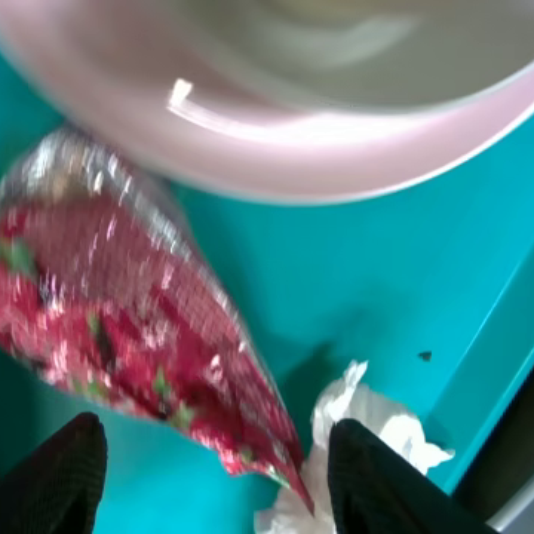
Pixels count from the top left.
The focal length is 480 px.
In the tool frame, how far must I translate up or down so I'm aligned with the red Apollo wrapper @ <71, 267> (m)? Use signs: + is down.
-0.021

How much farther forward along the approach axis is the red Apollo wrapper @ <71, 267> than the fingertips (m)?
0.034

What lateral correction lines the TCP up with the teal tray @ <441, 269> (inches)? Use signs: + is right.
3.1

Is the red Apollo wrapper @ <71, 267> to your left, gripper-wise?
Yes

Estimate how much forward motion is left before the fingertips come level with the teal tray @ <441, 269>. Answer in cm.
8.1

